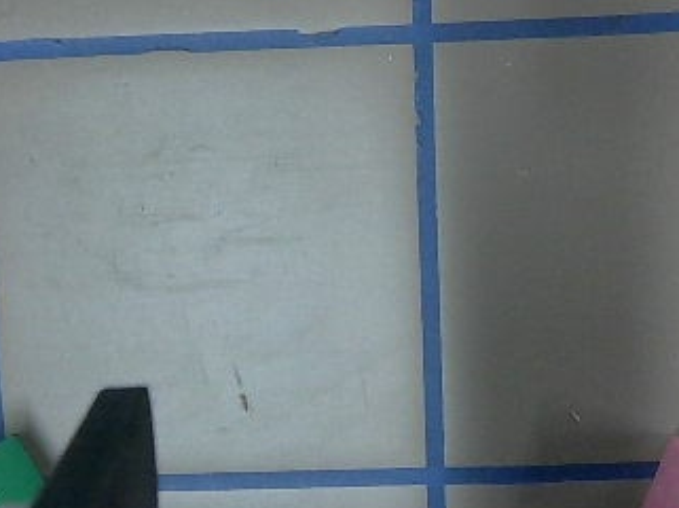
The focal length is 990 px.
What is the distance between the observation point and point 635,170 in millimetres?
501

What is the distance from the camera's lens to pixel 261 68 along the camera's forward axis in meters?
0.50

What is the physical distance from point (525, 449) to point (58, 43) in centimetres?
32.5

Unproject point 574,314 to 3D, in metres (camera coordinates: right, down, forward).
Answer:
(0.123, 0.031, 0.520)

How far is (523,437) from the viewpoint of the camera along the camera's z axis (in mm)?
537

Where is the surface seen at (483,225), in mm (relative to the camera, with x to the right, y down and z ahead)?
(75, -15, 513)

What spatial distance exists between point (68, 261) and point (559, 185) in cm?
26.1

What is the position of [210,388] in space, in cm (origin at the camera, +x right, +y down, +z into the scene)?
(-6.9, 7.1, 54.3)

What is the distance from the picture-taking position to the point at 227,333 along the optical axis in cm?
53.6

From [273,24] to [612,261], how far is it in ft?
0.70

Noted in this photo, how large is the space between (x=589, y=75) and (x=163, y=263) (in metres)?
0.24

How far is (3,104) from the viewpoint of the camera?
0.52 metres

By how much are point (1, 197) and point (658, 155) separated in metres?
0.34

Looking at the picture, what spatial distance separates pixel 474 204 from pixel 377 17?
0.354 feet

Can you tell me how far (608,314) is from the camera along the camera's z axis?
519 mm

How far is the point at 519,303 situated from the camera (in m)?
0.52

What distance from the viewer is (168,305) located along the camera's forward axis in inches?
21.04

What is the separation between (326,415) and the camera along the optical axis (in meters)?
0.54

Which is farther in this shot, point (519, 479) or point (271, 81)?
point (519, 479)

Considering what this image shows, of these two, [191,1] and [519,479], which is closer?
[191,1]

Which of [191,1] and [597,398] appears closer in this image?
[191,1]
